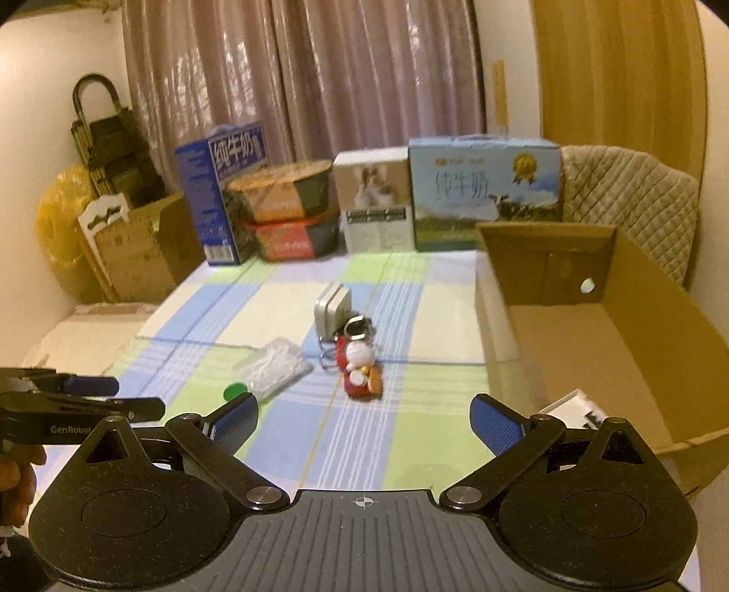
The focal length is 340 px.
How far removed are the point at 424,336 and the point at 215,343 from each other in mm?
312

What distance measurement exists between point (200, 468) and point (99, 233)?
1.570 m

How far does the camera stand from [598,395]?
1.035 feet

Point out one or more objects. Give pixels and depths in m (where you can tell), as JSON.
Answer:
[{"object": "open cardboard box", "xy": [638, 319], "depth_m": 0.328}, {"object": "floss box", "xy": [276, 367], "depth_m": 0.404}, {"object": "jar", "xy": [235, 390]}, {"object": "white box", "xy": [575, 411], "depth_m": 0.285}, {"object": "toy", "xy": [360, 369], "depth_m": 0.373}, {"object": "quilted chair", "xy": [634, 205], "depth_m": 0.552}]

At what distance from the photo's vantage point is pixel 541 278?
42.7cm

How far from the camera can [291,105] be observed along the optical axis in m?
1.301

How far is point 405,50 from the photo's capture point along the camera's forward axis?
111.9 centimetres

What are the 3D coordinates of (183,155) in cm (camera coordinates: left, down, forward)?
(35.0, -31.6, 55.4)

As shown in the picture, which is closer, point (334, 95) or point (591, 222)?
point (591, 222)

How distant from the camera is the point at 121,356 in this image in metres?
0.495

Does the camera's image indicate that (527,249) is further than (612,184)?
No

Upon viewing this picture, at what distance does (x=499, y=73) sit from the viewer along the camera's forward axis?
777mm

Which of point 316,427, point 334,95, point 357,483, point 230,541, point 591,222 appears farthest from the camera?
point 334,95

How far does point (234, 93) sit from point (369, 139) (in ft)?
2.408

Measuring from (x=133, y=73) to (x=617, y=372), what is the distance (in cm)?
246.8

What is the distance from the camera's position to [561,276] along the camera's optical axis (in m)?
0.418

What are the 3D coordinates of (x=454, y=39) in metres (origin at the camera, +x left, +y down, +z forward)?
(-0.398, -1.178, 1.068)

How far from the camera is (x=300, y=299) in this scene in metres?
0.558
